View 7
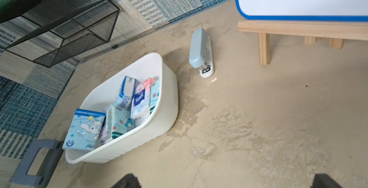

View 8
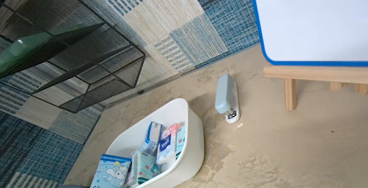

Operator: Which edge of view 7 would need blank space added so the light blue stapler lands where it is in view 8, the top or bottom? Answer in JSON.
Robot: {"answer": "top"}
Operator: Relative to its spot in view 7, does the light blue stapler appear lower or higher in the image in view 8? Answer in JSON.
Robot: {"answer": "lower"}
